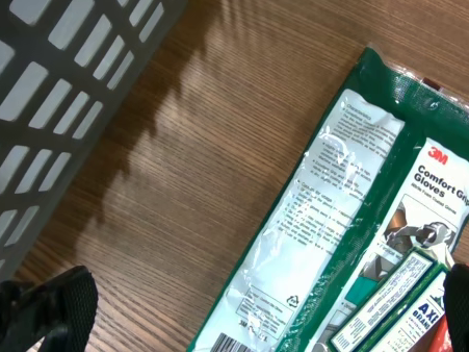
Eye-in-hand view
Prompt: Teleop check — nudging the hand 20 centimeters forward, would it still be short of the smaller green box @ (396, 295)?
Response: no

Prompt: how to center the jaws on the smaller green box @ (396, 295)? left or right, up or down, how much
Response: 8.0 centimeters to the right, then 9.8 centimeters down

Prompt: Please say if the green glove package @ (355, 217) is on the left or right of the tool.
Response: right

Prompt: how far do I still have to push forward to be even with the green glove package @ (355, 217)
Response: 12.5 centimeters

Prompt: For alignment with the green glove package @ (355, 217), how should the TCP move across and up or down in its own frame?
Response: 5.8 centimeters to the right, then 6.4 centimeters down

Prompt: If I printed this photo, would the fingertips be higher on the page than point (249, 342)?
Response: yes

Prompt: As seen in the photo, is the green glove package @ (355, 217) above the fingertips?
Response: yes

